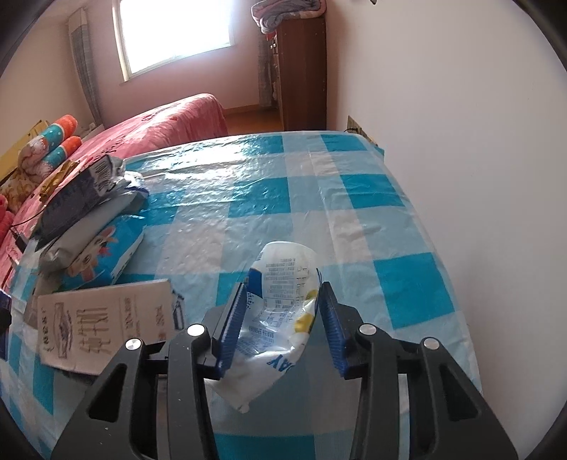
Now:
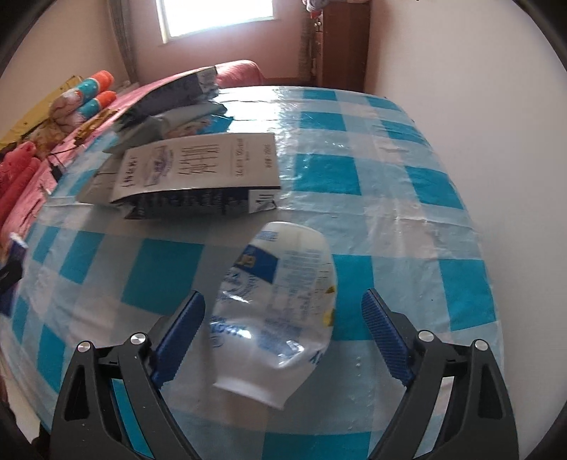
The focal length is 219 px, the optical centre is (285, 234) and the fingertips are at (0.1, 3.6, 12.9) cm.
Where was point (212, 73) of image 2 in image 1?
[106, 168]
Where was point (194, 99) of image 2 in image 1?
[93, 204]
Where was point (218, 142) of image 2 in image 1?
[107, 305]
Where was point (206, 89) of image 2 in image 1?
[102, 191]
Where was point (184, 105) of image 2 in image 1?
[86, 215]
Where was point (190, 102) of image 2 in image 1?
[91, 209]
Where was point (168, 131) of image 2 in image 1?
[72, 260]
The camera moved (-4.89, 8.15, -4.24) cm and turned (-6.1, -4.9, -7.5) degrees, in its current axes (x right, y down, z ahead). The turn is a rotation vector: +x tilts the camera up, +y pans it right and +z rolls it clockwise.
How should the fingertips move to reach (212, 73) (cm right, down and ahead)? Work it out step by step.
In image 1: (106, 168)
Lens distortion: too large to triangulate
Estimated depth ≈ 17.1 cm
Right of the camera ≈ -7.5 cm
Down from the camera ≈ -16.5 cm
Offset = (right, down, depth) − fingertips = (-7.5, -16.5, 17.1) − (0.1, 3.6, 12.9) = (-7.6, -20.1, 4.2) cm
Would closing now pinch that exact spot? no
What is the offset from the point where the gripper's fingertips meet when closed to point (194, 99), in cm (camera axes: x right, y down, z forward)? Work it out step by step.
In image 1: (93, 204)
Lens distortion: too large to triangulate
Estimated depth ≈ 18.2 cm
Right of the camera ≈ -9.5 cm
Down from the camera ≈ -14.1 cm
Offset = (right, down, depth) − fingertips = (-9.5, -14.1, 18.2) − (0.1, 3.6, 12.9) = (-9.6, -17.7, 5.3) cm
Would closing now pinch that exact spot? no
